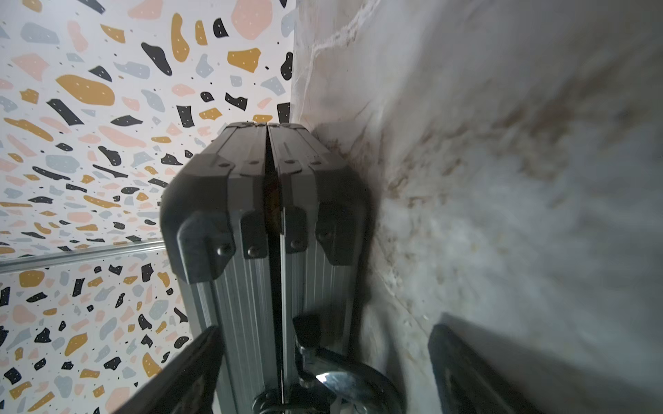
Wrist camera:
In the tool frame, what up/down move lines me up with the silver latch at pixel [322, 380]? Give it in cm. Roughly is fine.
Down by 6 cm.

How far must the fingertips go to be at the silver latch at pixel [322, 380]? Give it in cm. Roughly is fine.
6 cm.

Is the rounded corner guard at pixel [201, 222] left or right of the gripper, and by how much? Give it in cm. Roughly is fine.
Left by 6 cm.

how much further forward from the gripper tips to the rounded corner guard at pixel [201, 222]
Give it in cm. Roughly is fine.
3 cm.

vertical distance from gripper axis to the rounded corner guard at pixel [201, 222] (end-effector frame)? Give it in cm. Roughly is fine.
Up by 3 cm.

